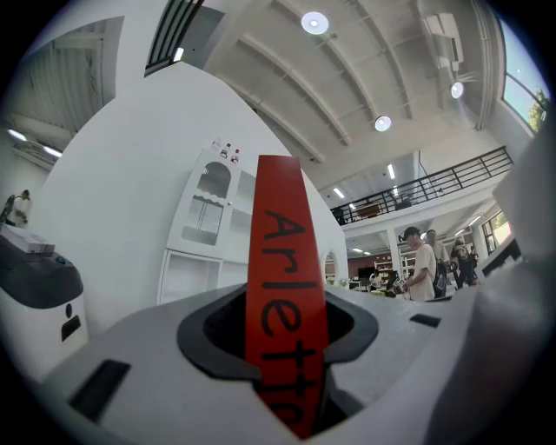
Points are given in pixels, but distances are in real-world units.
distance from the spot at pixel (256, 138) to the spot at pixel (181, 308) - 1.81 meters.
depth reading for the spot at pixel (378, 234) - 4.21 meters.
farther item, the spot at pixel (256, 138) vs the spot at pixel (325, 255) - The spot at pixel (325, 255).
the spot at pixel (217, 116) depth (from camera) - 1.11 meters.
